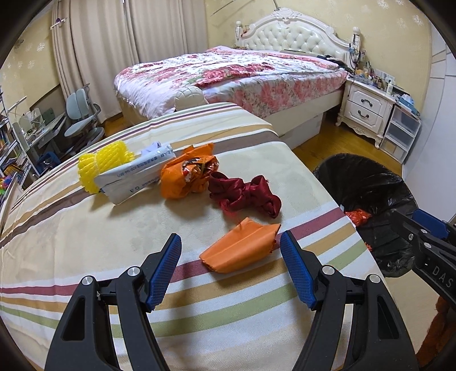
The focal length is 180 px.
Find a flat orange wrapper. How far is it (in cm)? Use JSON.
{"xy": [241, 251], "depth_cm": 11.3}
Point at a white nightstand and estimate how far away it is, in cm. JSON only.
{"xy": [368, 108], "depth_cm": 110.4}
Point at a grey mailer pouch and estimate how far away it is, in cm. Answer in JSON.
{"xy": [134, 177], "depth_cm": 15.5}
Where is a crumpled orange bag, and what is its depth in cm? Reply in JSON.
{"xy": [185, 174], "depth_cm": 13.6}
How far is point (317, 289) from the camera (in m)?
0.063
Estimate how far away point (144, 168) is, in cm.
15.4
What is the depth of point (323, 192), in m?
0.165
